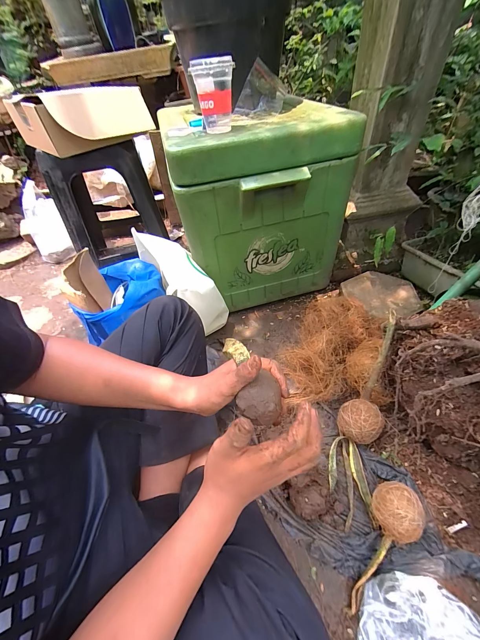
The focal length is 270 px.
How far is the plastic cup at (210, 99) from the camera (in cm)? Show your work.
Opposite edges: (210, 57), (219, 133)
Physical size: about 15.9 cm
Size in the image = sqrt((219 - 210)^2 + (133 - 57)^2) = 77 px
Depth = focal length * physical size / size in the image = 270 * 15.9 / 77 = 55.8 cm
